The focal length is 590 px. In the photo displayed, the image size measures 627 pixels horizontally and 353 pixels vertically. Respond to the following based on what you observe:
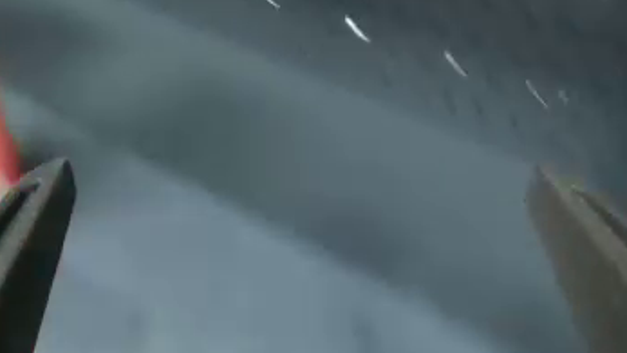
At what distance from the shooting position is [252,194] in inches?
14.77

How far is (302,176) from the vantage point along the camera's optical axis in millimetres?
394

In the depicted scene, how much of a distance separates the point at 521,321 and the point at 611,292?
0.245 metres

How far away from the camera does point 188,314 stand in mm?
304

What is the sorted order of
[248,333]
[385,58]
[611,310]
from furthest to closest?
[385,58] > [248,333] > [611,310]

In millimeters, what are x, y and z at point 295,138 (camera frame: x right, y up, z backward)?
(-14, 27, -422)

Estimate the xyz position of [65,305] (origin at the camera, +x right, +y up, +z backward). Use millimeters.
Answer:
(-131, -68, -299)

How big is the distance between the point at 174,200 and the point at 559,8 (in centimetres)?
25.1

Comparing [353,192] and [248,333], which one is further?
[353,192]

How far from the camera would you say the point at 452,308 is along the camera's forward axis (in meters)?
0.327

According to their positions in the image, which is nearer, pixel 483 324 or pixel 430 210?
pixel 483 324

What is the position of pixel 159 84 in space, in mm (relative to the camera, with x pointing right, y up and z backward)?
(-119, 71, -450)

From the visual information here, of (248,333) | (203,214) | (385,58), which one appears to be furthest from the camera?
(385,58)

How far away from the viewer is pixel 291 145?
415mm

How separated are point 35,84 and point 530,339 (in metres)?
0.378

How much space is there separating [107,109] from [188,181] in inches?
3.87

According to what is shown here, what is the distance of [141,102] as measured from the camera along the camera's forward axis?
0.432 m

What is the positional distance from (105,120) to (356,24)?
0.191 metres

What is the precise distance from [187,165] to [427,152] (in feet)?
0.552

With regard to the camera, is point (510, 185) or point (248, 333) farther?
point (510, 185)

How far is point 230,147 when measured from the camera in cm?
40.6

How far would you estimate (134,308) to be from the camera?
0.302m

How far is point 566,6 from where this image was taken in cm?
34.7
